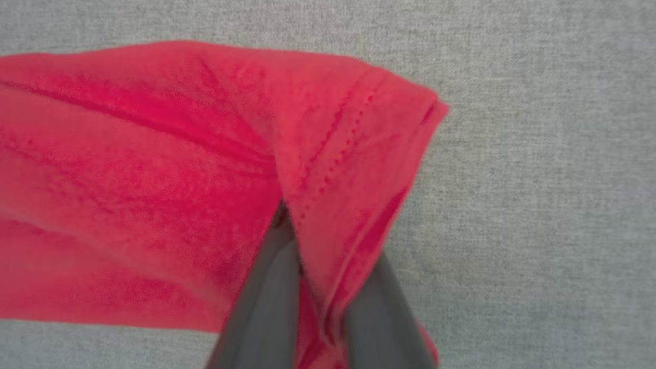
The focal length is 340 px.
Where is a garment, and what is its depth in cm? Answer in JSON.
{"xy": [85, 173], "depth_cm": 14.3}
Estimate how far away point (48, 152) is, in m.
0.145
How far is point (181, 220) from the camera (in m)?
0.138
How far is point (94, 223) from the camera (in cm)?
14.2
